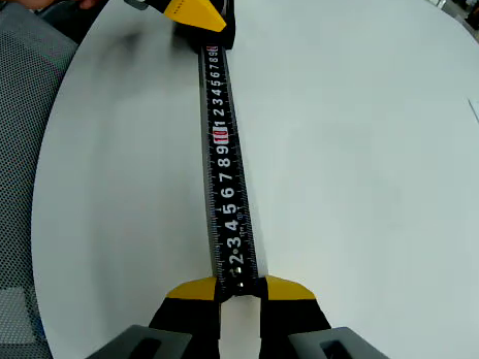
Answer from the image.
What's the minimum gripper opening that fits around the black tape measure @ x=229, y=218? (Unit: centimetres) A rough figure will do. 2 cm.
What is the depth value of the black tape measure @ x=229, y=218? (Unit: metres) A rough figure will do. 0.12 m.
